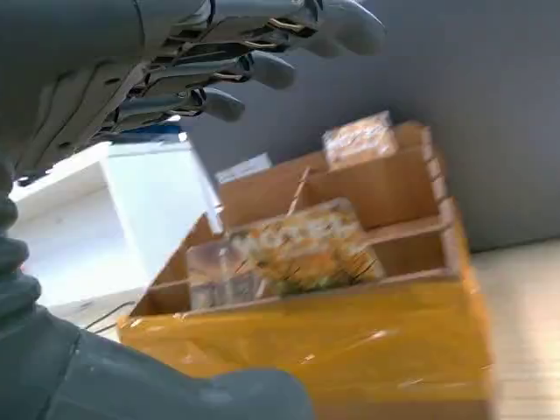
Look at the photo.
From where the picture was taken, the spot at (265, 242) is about 168 millimetres away.
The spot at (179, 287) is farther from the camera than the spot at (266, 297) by 49 millimetres.
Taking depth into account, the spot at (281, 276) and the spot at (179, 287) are 101 millimetres apart.
